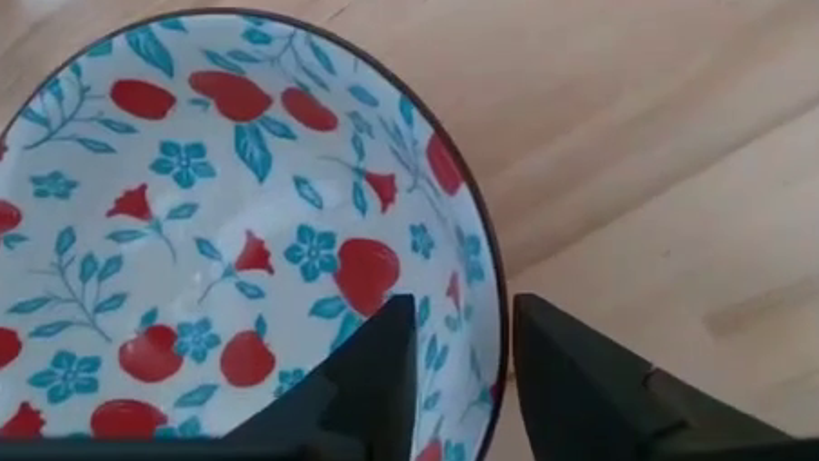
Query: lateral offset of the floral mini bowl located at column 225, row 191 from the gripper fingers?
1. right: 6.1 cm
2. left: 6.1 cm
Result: 2
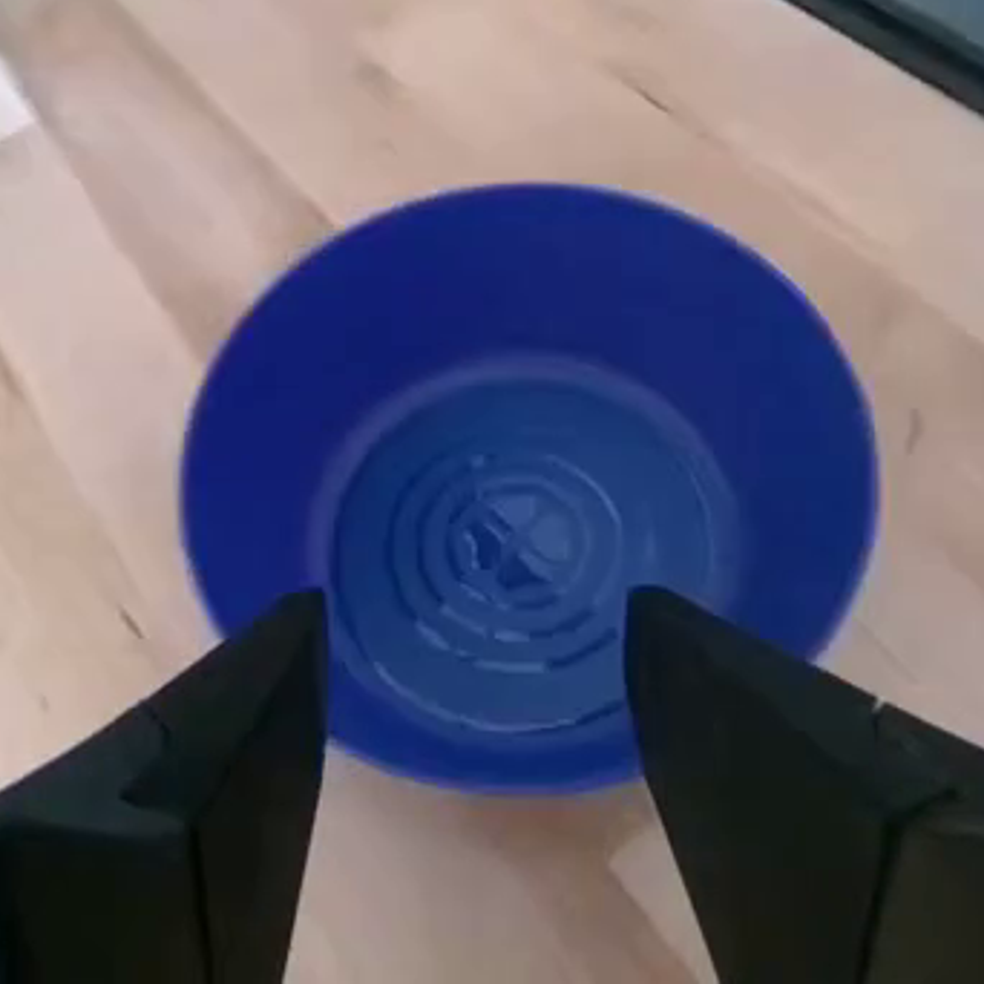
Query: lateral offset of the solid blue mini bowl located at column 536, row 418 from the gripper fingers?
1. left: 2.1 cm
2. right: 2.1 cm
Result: 2
